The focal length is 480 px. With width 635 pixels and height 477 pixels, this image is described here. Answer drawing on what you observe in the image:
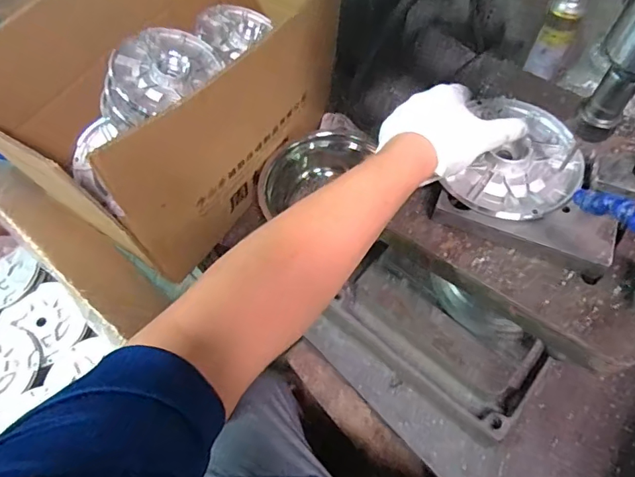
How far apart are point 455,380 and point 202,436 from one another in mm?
423

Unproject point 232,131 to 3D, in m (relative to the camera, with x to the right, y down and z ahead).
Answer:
(-0.112, -0.144, 0.644)

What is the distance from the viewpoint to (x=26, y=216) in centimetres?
72.2

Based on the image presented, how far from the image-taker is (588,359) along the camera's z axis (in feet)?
1.291

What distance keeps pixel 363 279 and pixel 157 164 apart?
1.030 feet

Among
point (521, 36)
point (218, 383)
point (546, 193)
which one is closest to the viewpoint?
point (218, 383)

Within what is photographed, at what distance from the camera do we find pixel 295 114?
31.03 inches

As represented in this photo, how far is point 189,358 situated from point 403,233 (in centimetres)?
22.5

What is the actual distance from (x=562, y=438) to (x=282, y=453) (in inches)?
14.70

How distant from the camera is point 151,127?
526 millimetres

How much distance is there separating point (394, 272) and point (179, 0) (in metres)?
0.541

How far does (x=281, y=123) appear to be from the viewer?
0.755 meters

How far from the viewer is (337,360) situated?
70.5 cm

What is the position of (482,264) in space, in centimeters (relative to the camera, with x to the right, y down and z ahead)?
(14.7, 2.3, 42.2)

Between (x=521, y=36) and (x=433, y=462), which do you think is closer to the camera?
(x=433, y=462)

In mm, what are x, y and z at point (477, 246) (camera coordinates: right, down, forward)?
(146, 6, 432)

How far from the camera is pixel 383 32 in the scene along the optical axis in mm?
824

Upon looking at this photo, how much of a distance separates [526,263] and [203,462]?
0.306 metres

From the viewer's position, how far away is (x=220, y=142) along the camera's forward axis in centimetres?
64.0

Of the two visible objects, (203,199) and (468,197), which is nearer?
(468,197)

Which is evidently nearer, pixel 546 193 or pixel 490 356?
pixel 546 193

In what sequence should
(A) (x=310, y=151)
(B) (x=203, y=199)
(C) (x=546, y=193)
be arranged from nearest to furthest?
(C) (x=546, y=193) < (B) (x=203, y=199) < (A) (x=310, y=151)

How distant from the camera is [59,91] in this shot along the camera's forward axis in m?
0.705
